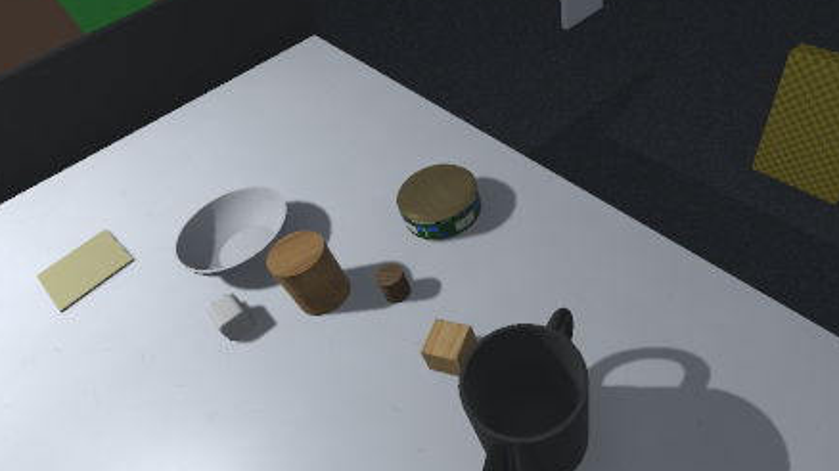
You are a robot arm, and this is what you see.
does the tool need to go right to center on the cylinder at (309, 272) No
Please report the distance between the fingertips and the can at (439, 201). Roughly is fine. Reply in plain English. Around 382 millimetres to the can at (439, 201).
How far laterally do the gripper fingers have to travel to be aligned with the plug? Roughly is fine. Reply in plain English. Something like 241 millimetres left.
